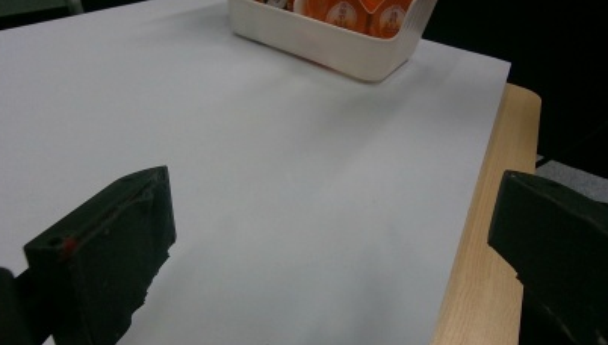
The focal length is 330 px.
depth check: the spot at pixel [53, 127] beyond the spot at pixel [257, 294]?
Yes.
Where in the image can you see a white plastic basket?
[336, 46]
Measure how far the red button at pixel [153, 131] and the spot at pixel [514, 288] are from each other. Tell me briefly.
I'd need a view that shows the red button, and this one doesn't.
